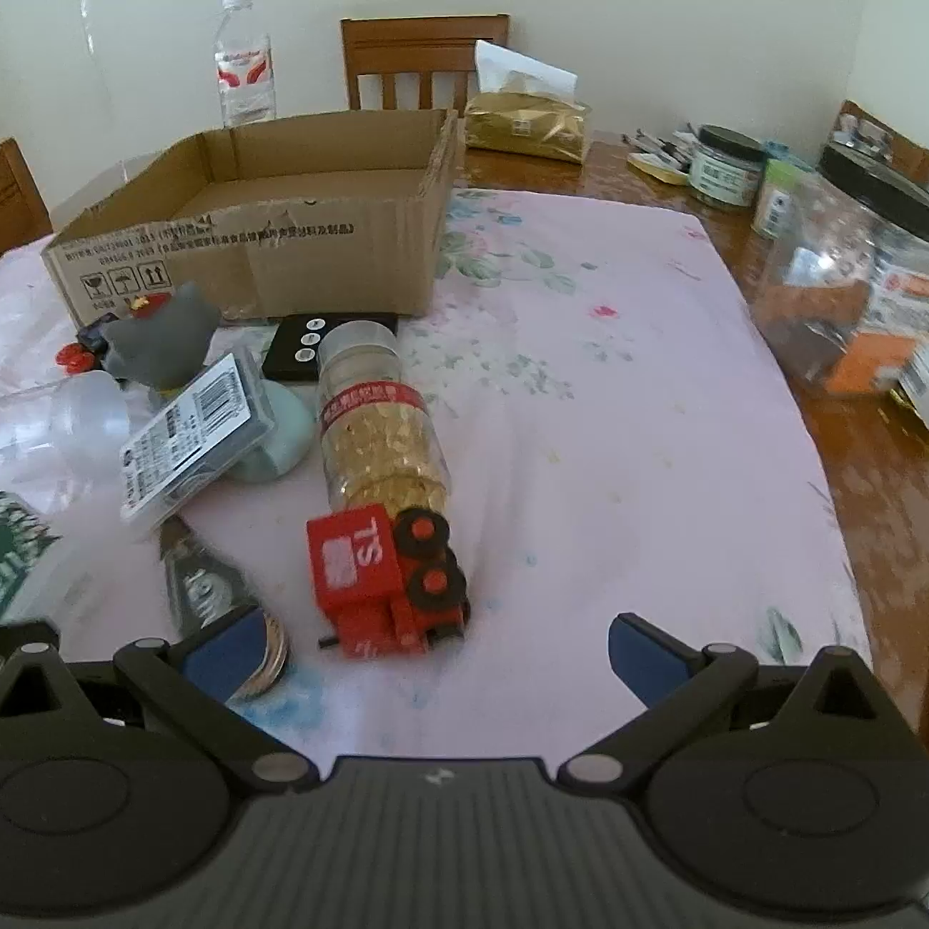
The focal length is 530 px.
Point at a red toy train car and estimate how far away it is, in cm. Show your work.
Pixel: (387, 582)
Edge pixels: (378, 504), (400, 652)
Size in the image = √((400 − 378)² + (652 − 504)²) = 150 px
Real size ≈ 5.1 cm
Depth = focal length × real size / size in the image = 530 × 5.1 / 150 = 18.0 cm
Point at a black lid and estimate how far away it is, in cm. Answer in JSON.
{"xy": [717, 136], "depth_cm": 37.2}
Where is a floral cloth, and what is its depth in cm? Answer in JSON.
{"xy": [634, 459], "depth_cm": 23.3}
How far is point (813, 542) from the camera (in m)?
0.203
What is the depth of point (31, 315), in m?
0.334
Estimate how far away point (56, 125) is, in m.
1.005
